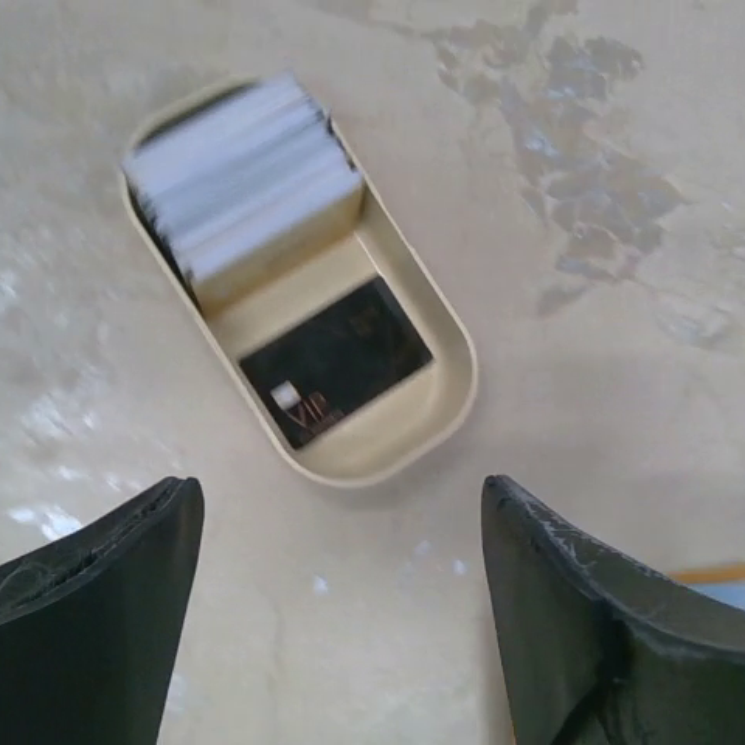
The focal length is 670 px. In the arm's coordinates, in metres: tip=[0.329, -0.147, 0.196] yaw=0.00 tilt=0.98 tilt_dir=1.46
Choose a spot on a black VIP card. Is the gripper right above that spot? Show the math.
Black VIP card: pixel (329, 365)
Going straight down, the gripper lands at: (295, 481)
Error right in the picture ≈ 0.016 m
Error up in the picture ≈ 0.057 m
Picture right, in the arm's axes = (cos(yaw), sin(yaw)) = (cos(0.00), sin(0.00)) = (1.000, 0.000)
Picture up, in the arm's axes = (-sin(yaw), cos(yaw)) = (0.000, 1.000)
Move = error right × picture right + error up × picture up = 0.016 × (1.000, 0.000) + 0.057 × (0.000, 1.000) = (0.016, 0.057) m
New position = tip + move = (0.329, -0.147) + (0.016, 0.057) = (0.345, -0.090) m
Length of the move = √(0.016² + 0.057²) = 0.059 m
Lined up (within 0.02 m)? 0.059 ≥ 0.02, so no
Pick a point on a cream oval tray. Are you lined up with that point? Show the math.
Cream oval tray: pixel (412, 418)
Going straight down, the gripper lands at: (295, 481)
Error right in the picture ≈ 0.059 m
Error up in the picture ≈ 0.032 m
Picture right, in the arm's axes = (cos(yaw), sin(yaw)) = (cos(0.00), sin(0.00)) = (1.000, 0.000)
Picture up, in the arm's axes = (-sin(yaw), cos(yaw)) = (0.000, 1.000)
Move = error right × picture right + error up × picture up = 0.059 × (1.000, 0.000) + 0.032 × (0.000, 1.000) = (0.059, 0.032) m
New position = tip + move = (0.329, -0.147) + (0.059, 0.032) = (0.388, -0.115) m
Length of the move = √(0.059² + 0.032²) = 0.067 m
Lined up (within 0.02 m)? 0.067 ≥ 0.02, so no
